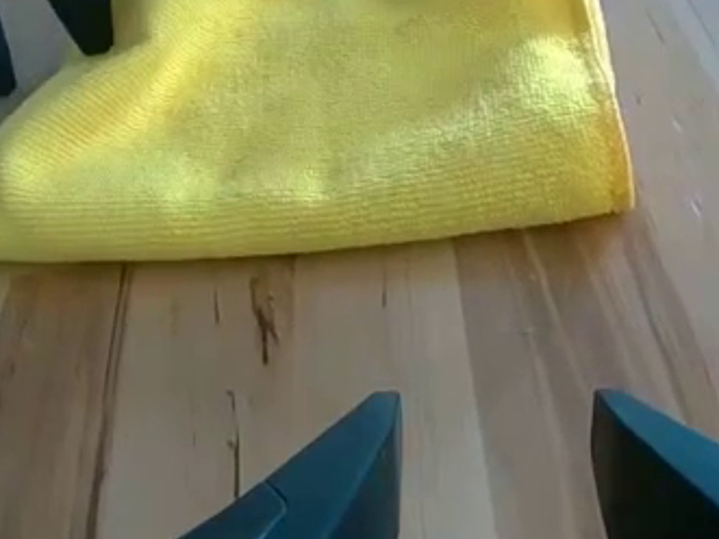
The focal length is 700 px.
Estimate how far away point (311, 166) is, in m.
0.194
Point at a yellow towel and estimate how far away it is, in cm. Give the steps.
Position in the image: (346, 94)
Opposite edges: (45, 85), (612, 72)
Span in pixels = √((612 − 45)² + (85 − 72)²) = 567 px
Real span ≈ 17.0 cm
Distance from the camera = focal length × real span / span in pixels = 700 × 17.0 / 567 = 21.0 cm
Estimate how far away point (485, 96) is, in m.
0.193
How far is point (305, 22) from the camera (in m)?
0.232
